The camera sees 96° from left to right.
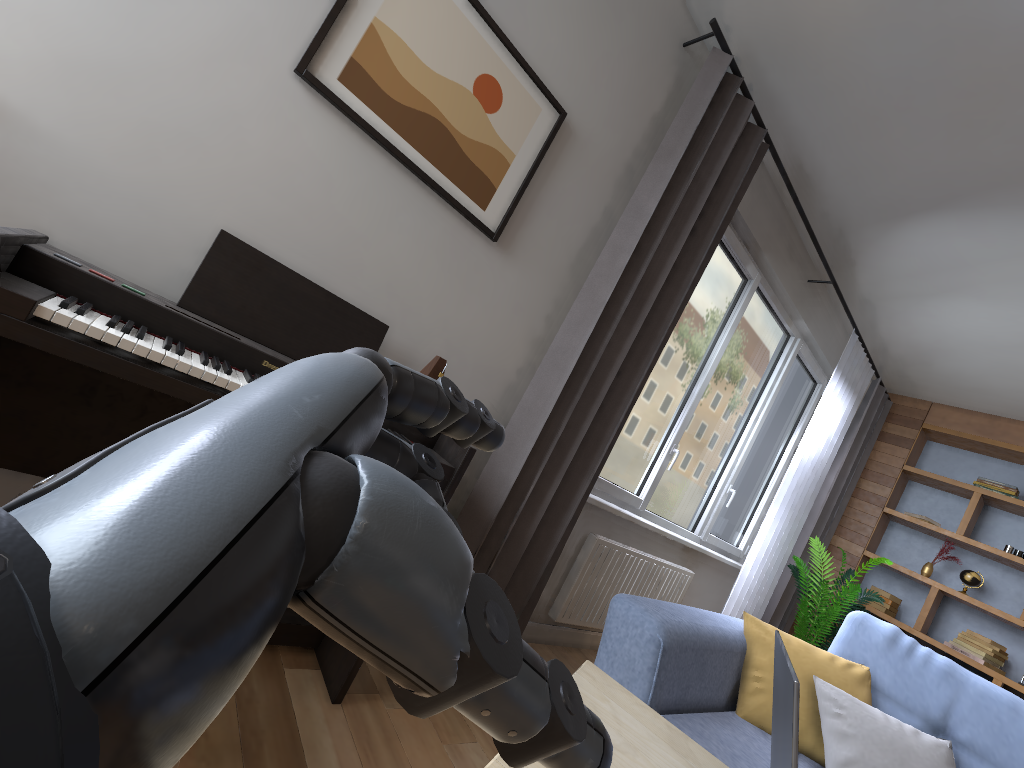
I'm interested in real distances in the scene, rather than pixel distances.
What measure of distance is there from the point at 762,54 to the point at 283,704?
283.0 cm

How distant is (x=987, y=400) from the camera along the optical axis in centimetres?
349.9

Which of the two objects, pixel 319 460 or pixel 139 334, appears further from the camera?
pixel 139 334

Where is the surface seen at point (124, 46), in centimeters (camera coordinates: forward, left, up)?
(101.9, 85.2, 74.2)

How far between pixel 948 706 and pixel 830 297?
104.05 inches

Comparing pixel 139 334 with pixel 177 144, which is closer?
pixel 139 334

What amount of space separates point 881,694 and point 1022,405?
3.222 meters

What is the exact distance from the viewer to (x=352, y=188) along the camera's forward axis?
134.9 centimetres

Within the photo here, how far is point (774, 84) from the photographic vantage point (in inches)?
79.53

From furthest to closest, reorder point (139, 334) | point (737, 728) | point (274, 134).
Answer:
point (737, 728), point (274, 134), point (139, 334)

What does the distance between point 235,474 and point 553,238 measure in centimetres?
183.6

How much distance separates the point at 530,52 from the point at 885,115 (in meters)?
1.514

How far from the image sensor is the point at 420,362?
5.266 ft

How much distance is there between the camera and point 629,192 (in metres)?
1.963

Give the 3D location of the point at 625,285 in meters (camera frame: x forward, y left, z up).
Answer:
(1.850, -0.453, 0.393)

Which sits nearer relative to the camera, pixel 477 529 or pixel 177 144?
pixel 177 144

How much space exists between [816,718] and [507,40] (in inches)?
90.03

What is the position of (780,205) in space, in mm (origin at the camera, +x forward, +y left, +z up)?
(2638, -1528, 1016)

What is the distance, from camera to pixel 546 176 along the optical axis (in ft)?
5.618

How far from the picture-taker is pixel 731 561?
128.91 inches

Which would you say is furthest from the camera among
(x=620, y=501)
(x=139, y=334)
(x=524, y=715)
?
(x=620, y=501)

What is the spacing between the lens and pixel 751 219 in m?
2.511

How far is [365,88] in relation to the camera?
1.295m
